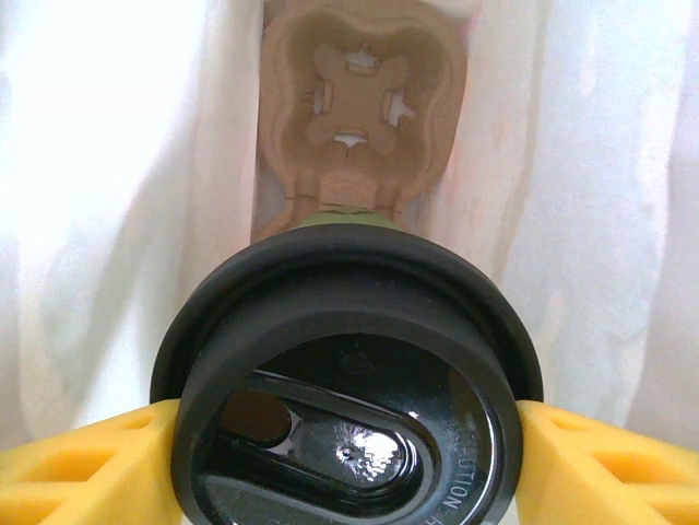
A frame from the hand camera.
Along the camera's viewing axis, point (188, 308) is 90 mm out.
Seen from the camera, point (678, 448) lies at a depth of 70 mm.
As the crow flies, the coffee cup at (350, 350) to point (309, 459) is 27 mm.
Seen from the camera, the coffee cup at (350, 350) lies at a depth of 79 mm.
